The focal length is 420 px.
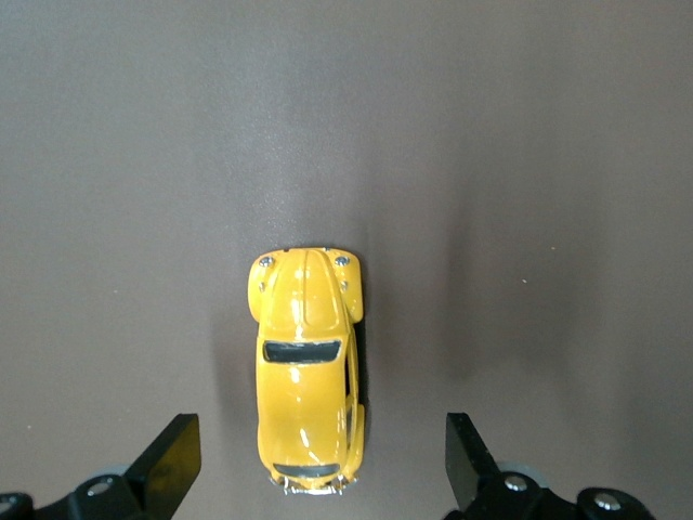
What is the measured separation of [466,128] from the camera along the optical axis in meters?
0.176

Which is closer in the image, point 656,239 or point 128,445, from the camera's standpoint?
point 656,239

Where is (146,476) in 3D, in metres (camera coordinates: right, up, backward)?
(-0.056, -0.058, -0.114)

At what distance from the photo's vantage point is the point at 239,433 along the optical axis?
0.197m

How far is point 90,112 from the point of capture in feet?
0.598

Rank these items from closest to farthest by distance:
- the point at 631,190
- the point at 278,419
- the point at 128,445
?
the point at 278,419 < the point at 631,190 < the point at 128,445

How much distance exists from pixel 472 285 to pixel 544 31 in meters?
0.109

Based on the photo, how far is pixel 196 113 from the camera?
0.180 meters

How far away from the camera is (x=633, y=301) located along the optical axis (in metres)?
0.182

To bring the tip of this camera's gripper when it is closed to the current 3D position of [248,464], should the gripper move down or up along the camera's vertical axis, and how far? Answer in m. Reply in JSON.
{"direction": "down", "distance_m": 0.033}

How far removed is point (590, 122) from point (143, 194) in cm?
19.5

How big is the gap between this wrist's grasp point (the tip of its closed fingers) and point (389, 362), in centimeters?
4.2

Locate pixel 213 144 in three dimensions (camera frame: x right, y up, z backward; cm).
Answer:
(-5.9, 5.2, -18.2)

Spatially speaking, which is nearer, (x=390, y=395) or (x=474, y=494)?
(x=474, y=494)

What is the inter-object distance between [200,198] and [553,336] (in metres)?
0.168

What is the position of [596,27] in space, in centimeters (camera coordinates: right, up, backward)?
(10.0, 9.7, -17.0)

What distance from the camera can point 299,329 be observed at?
0.491ft

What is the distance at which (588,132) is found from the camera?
0.572ft

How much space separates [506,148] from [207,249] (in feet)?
0.449

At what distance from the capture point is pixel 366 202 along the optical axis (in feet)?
0.596

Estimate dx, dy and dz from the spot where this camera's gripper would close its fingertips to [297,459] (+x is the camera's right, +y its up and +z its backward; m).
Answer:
(-0.009, -0.010, 0.010)

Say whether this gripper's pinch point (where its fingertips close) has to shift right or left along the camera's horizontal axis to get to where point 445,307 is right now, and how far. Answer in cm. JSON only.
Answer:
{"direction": "right", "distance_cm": 5.3}

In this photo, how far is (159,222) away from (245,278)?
46mm

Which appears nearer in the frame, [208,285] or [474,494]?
[474,494]

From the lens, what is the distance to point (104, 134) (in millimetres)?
183

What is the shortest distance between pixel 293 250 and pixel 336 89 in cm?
7.3

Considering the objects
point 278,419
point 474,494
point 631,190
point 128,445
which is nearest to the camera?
point 474,494
